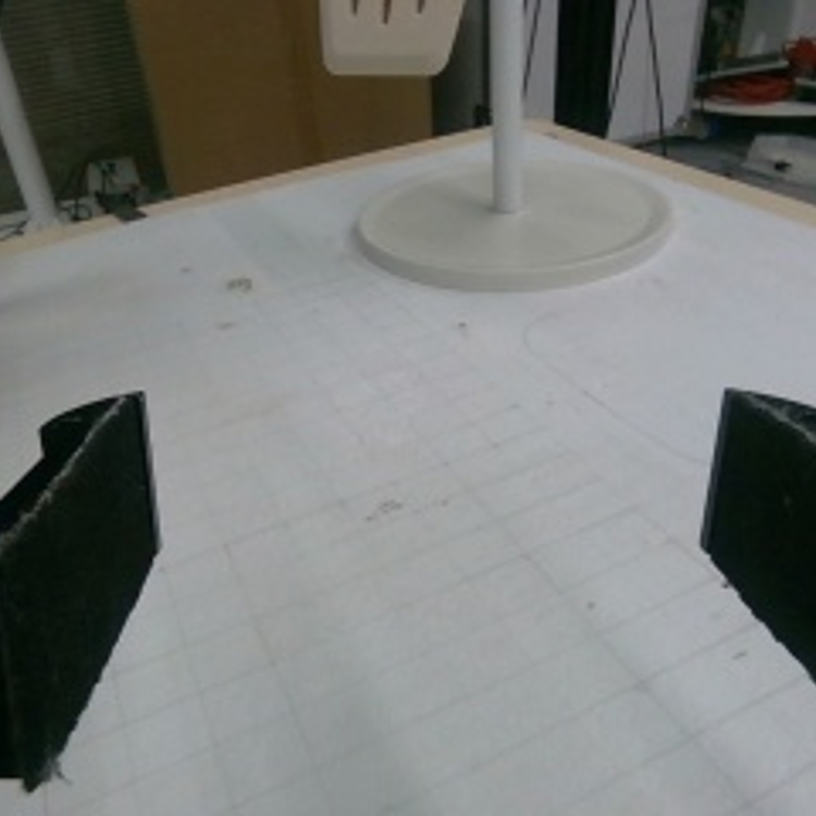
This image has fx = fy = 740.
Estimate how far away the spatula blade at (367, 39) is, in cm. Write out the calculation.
Real size ~ 6.7 cm
Endpoints: (321, 39), (453, 39)
Size in the image = 453 - 321 = 132 px
Depth = focal length * real size / size in the image = 740 * 6.7 / 132 = 37.6 cm
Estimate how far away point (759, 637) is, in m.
0.21
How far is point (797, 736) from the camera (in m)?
0.19
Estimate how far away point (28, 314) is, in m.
0.47
